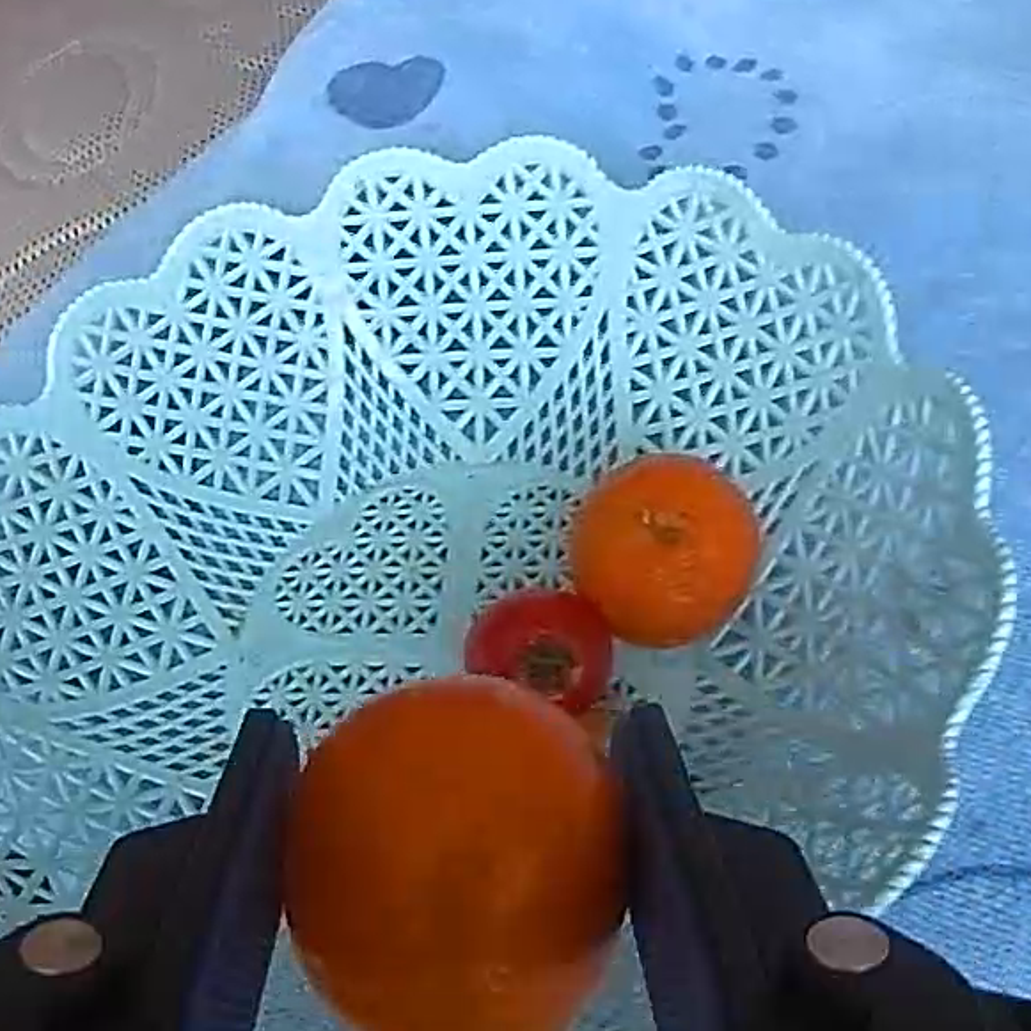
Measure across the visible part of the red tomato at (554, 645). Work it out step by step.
Physical size ≈ 2.8 cm
Edge pixels: (479, 614), (613, 670)
Size in the image = sqrt((613 - 479)^2 + (670 - 614)^2) = 145 px
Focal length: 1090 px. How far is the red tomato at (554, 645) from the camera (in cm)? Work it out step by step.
Depth = focal length * physical size / size in the image = 1090 * 2.8 / 145 = 21.0 cm
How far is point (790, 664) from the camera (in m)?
0.206
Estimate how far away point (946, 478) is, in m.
0.186
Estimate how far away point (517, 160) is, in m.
0.255
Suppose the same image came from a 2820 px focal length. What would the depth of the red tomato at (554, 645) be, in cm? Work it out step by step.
Depth = focal length * physical size / size in the image = 2820 * 2.8 / 145 = 54.5 cm
